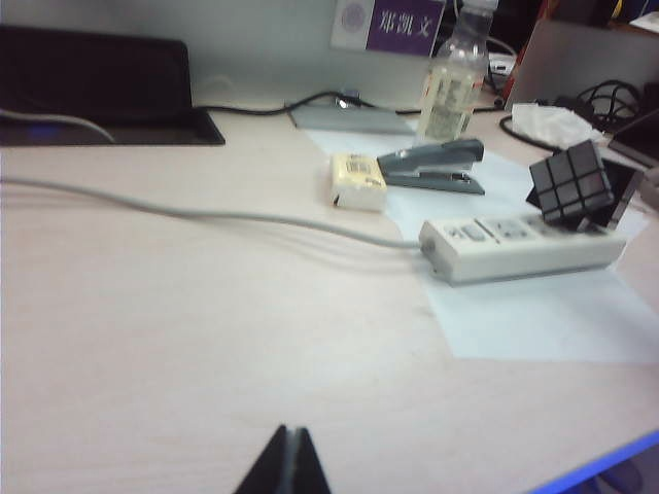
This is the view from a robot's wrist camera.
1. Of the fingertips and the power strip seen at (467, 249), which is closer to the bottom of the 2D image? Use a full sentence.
The fingertips are closer to the bottom edge than the power strip seen at (467, 249).
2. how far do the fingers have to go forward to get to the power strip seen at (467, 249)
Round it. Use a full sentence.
Looking down the gripper's axis, the fingertips are behind the power strip seen at (467, 249) by 10 in.
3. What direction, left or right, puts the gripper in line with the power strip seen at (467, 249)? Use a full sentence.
The lateral correction needed for the power strip seen at (467, 249) is to the right.
